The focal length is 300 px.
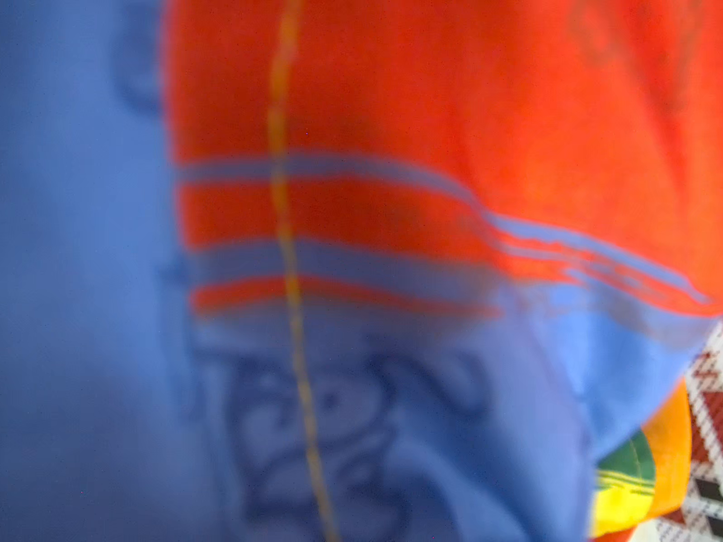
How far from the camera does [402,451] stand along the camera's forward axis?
7.2cm

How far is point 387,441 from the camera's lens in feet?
0.259

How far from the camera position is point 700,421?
28.8 cm

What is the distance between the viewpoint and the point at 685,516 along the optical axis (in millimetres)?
294
